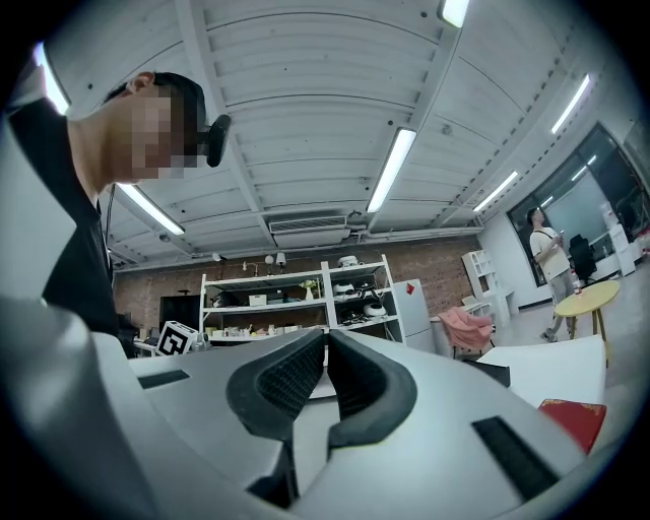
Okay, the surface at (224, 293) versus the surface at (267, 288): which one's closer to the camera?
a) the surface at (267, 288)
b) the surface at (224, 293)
b
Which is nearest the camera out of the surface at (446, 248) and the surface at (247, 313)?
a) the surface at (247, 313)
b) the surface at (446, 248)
a
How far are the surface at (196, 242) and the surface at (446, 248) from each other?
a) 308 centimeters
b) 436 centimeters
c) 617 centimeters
c
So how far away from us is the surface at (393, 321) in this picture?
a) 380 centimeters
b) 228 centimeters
b
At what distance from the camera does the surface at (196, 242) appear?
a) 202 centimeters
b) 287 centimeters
b
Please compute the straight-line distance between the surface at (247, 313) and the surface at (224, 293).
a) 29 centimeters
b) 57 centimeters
b
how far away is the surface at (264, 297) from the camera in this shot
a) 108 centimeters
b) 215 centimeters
b
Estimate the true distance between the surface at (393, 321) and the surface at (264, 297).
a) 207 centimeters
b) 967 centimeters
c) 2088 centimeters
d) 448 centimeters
a
